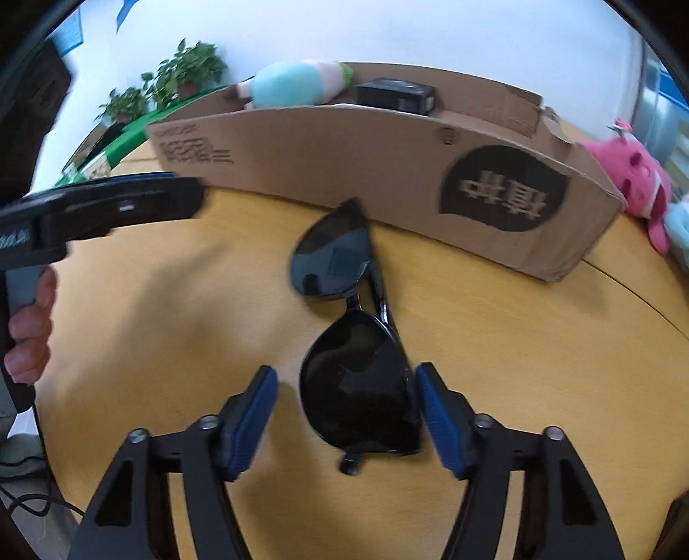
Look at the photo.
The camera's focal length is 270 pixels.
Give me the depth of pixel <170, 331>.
14.6 centimeters.
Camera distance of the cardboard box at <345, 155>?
Roughly 14.9 centimeters from the viewpoint.
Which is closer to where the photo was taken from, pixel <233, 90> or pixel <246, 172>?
pixel <246, 172>
